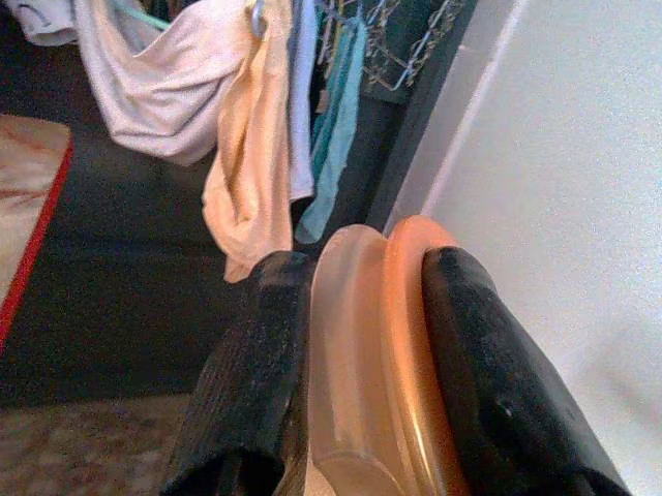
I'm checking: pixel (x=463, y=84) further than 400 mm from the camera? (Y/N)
Y.
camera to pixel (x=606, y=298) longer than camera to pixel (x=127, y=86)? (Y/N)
Y.
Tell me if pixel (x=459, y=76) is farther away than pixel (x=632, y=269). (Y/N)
Y.
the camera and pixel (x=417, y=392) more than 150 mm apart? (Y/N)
N.
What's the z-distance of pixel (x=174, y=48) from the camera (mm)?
365
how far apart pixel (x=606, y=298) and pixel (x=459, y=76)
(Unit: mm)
449
